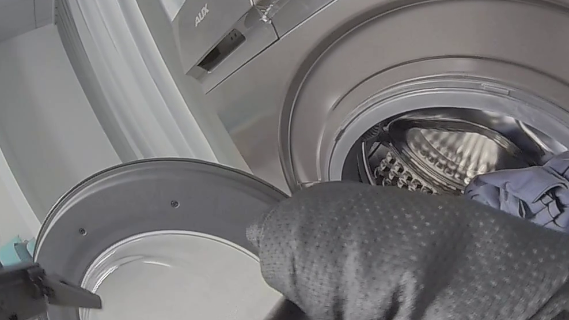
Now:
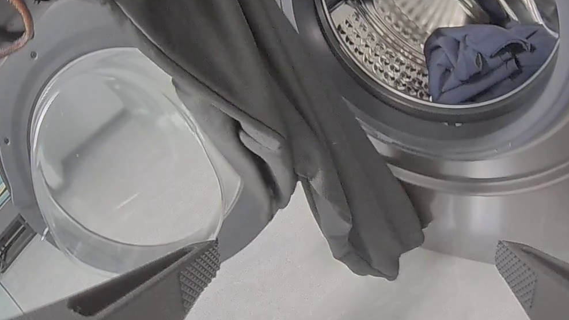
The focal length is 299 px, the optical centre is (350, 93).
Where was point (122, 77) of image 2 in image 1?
[175, 260]
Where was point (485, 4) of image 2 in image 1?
[518, 141]
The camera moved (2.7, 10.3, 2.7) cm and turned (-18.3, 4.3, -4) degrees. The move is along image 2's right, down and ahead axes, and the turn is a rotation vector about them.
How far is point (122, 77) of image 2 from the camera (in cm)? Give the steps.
Match in image 1: (175, 260)
Lens distortion: too large to triangulate
Depth ≈ 30.6 cm
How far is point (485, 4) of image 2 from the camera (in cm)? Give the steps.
Match in image 1: (518, 141)
Lens distortion: too large to triangulate
Depth ≈ 49.0 cm
